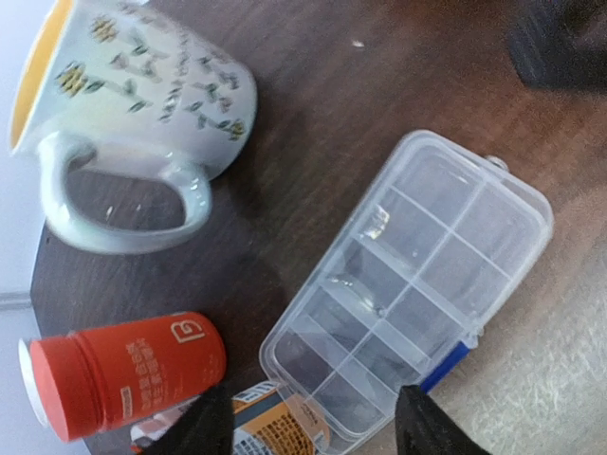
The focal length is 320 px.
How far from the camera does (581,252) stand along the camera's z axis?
10.0 cm

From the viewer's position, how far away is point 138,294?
0.230m

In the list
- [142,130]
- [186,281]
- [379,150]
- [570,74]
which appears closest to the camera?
[570,74]

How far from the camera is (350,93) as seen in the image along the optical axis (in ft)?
0.494

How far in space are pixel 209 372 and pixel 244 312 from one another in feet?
0.137

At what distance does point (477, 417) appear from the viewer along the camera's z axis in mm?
118

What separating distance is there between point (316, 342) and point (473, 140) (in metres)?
0.122

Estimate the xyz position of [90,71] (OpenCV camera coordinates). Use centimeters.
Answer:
(-7.9, -5.9, 8.5)

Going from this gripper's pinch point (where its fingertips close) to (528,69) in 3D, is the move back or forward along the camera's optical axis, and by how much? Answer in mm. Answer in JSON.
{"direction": "back", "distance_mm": 36}

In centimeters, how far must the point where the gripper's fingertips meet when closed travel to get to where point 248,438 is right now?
3.7

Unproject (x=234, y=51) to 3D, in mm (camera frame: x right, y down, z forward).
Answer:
(-53, -127, 189)

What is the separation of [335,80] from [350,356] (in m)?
0.142

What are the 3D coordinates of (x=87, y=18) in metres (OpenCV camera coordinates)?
(-0.080, -0.078, 0.076)

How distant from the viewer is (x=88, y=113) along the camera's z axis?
3.69 inches

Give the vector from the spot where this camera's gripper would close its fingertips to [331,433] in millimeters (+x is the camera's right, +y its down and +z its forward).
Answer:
(9, 53, 57)

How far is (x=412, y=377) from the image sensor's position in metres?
0.133

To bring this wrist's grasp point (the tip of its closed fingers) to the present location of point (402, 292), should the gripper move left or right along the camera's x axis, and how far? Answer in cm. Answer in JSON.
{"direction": "right", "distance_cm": 3.9}

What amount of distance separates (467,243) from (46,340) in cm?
19.2

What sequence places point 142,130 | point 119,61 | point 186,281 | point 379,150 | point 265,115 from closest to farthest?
point 119,61 < point 142,130 < point 379,150 < point 265,115 < point 186,281

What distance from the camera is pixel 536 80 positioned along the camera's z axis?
0.185ft

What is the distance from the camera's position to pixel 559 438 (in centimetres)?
9.7

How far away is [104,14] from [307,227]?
0.134 meters

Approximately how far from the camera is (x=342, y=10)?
0.153 meters

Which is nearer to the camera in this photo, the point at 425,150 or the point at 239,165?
the point at 425,150

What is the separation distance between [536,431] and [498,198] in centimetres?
11.0

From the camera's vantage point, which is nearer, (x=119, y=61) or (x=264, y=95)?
(x=119, y=61)

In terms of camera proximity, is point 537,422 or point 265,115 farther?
point 265,115
